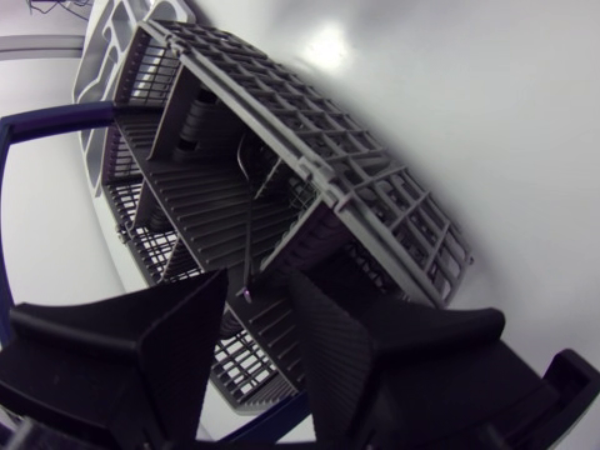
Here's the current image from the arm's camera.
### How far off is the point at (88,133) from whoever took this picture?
About 0.414 meters.

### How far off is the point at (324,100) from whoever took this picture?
About 0.146 meters.

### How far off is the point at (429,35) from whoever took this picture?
About 0.143 meters.

